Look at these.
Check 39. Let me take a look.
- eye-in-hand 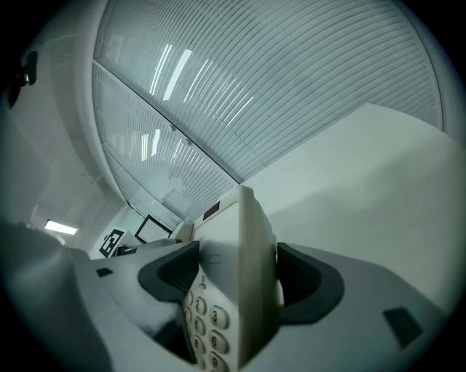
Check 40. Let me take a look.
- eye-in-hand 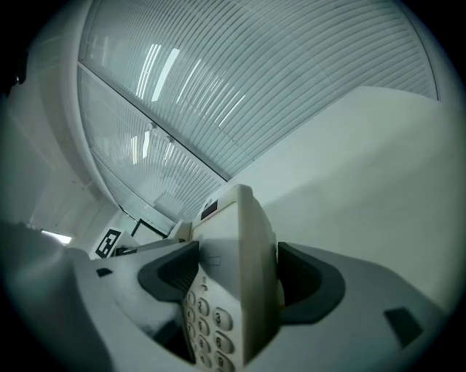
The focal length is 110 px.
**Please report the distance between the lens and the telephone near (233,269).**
Close to 5.9 centimetres.

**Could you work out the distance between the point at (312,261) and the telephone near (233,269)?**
About 4.7 centimetres.

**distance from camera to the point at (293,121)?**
27.7 centimetres.

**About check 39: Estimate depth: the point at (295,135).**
Around 32.1 centimetres.

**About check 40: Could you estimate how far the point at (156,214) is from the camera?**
The depth is 128.1 centimetres.

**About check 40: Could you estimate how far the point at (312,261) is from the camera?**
That's 4.7 centimetres.

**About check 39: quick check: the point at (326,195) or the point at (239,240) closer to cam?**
The closer one is the point at (239,240).

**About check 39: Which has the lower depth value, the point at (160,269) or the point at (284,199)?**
The point at (160,269) is the nearer one.

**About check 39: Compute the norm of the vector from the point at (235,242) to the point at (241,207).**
I get 2.5 centimetres.

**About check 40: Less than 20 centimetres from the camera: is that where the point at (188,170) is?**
no

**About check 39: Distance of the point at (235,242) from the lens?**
Its depth is about 6.6 centimetres.

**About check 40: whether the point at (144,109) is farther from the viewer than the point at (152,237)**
no

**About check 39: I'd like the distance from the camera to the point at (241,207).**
It's roughly 7.8 centimetres from the lens.

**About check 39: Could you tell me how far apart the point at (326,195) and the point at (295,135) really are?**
Somewhere around 26.8 centimetres.

